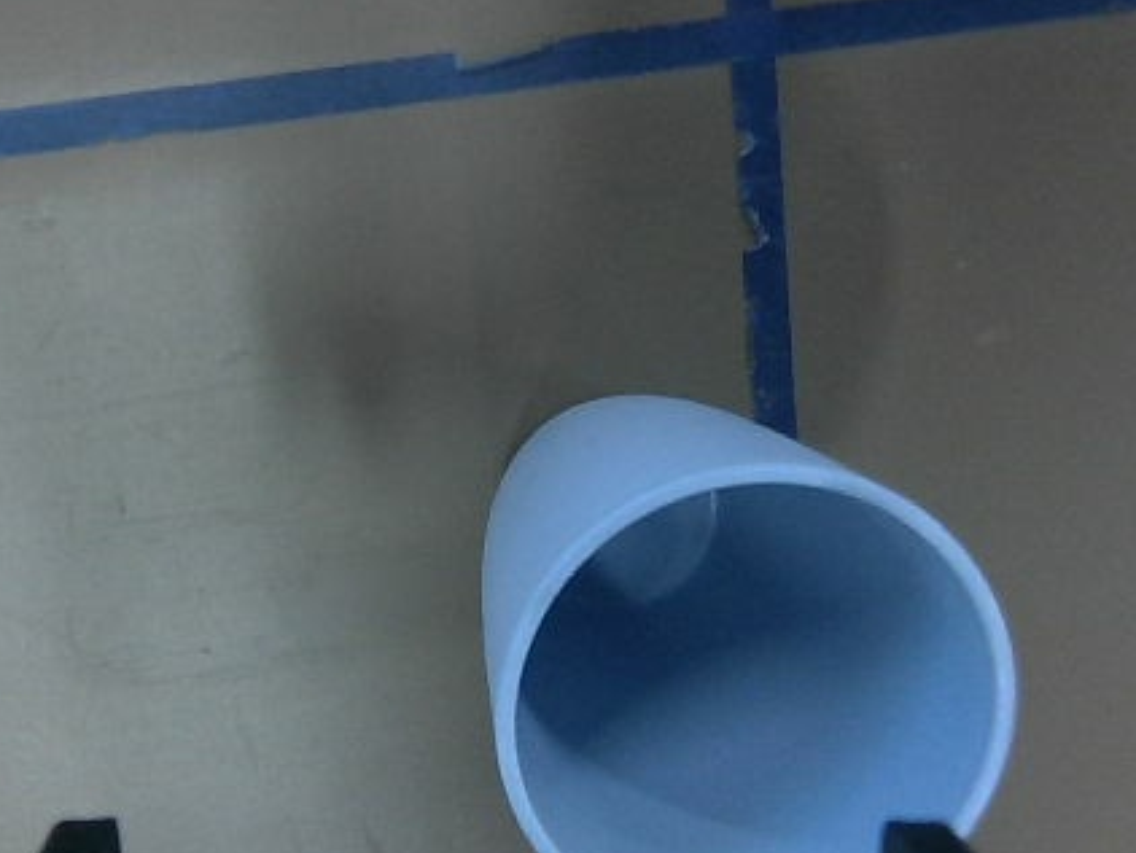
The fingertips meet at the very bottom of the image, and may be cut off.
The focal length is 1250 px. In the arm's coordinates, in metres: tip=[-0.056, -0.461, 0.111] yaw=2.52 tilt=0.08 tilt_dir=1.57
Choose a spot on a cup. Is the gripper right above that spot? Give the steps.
Cup: pixel (749, 652)
Spot straight below the gripper: (426, 550)
Error right in the picture ≈ 0.066 m
Error up in the picture ≈ -0.014 m
Picture right, in the arm's axes = (cos(yaw), sin(yaw)) = (cos(2.52), sin(2.52)) = (-0.813, 0.582)
Picture up, in the arm's axes = (-sin(yaw), cos(yaw)) = (-0.582, -0.813)
Move = error right × picture right + error up × picture up = 0.066 × (-0.813, 0.582) + (-0.014) × (-0.582, -0.813) = (-0.046, 0.050) m
Target = tip + move = (-0.056, -0.461) + (-0.046, 0.050) = (-0.102, -0.411) m
Length of the move = √((-0.046)² + 0.050²) = 0.068 m
Lined up (within 0.02 m)? 0.068 ≥ 0.02, so no
